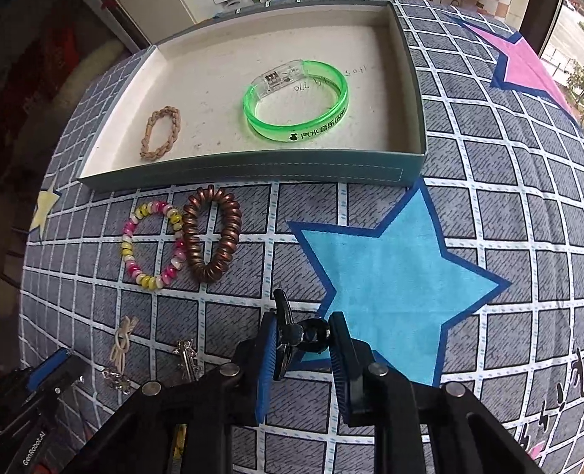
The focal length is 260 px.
Hey, which is nearer the camera, pixel (454, 147) or pixel (318, 104)? Answer: Pixel (454, 147).
Pixel (362, 292) is how far from the camera? Roughly is fine. Don't use digits. Answer: Fourteen centimetres.
Is it pixel (197, 66) or pixel (301, 323) that's closer to the camera? Answer: Pixel (301, 323).
How far off is pixel (454, 147) from pixel (197, 66)? Roughly is fine. Don't use digits. Answer: Twenty-seven centimetres.
Let me know the depth of pixel (129, 378). Roughly is fine. Don't use digits. Answer: Fifteen centimetres.
Let me know the depth of pixel (342, 202). Roughly is fine. Don't use digits. Answer: Fifteen centimetres.
Checking: how far is pixel (318, 104) from pixel (342, 202)? Roughly is fine. Don't use digits. Answer: Eight centimetres.
